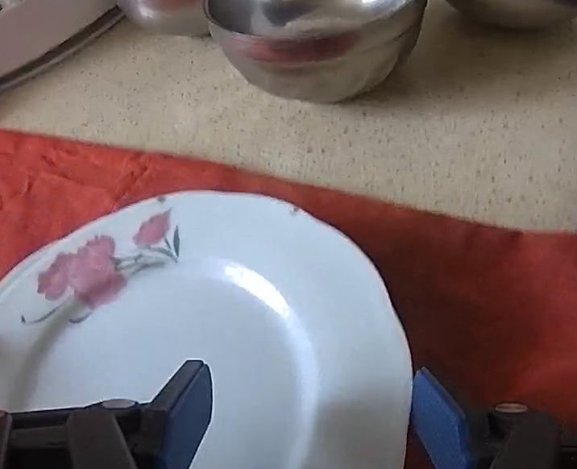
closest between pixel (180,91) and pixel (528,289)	Pixel (528,289).
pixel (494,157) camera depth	26.8cm.
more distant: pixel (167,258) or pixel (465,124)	Pixel (465,124).
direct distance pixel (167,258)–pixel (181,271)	0.8cm.
